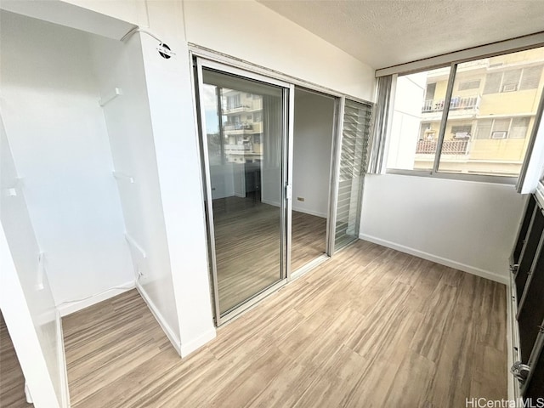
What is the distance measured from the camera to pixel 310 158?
464cm

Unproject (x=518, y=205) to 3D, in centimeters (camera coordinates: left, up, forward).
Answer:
(-252, -1, 224)

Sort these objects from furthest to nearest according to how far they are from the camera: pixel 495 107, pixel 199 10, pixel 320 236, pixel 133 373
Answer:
1. pixel 320 236
2. pixel 495 107
3. pixel 133 373
4. pixel 199 10

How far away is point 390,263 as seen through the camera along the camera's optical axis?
2.88m

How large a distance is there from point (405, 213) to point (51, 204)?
3904mm

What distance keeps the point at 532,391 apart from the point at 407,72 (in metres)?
3.08

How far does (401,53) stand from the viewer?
2.39 metres

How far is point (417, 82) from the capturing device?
9.49 feet

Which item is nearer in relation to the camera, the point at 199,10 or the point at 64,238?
the point at 199,10

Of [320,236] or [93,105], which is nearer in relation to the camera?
[93,105]

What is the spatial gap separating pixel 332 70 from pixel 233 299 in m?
2.50

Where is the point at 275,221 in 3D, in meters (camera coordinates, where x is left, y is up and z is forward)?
(-0.04, -0.19, 2.37)

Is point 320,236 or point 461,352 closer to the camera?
point 461,352

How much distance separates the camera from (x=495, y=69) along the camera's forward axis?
91.3 inches

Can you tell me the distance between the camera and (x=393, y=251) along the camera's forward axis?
3.22 m

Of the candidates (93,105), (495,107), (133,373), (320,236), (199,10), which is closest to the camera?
(199,10)

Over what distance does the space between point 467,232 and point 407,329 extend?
156cm

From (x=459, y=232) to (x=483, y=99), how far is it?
59.5 inches

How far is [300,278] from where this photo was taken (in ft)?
8.45

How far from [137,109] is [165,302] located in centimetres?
139

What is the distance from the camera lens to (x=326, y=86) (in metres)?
2.24

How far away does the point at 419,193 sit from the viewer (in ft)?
9.47

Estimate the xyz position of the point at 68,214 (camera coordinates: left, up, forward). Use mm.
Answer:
(1777, -93, 1918)
